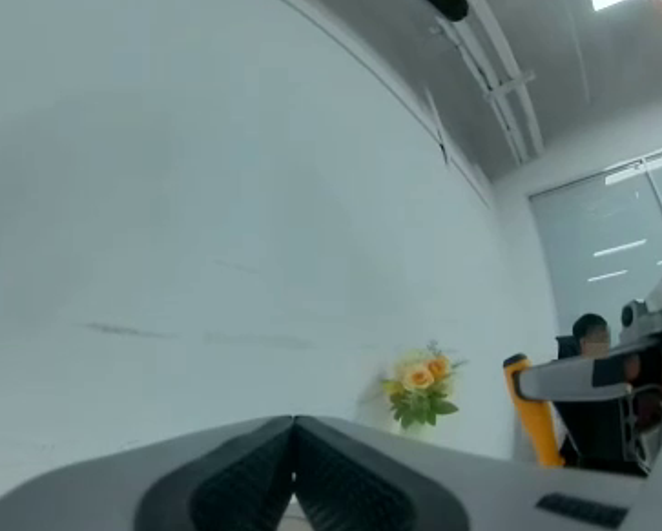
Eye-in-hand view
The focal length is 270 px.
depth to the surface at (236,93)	46.1 cm.
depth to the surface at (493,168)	249.8 cm.
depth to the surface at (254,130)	47.1 cm.
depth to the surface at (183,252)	32.4 cm.
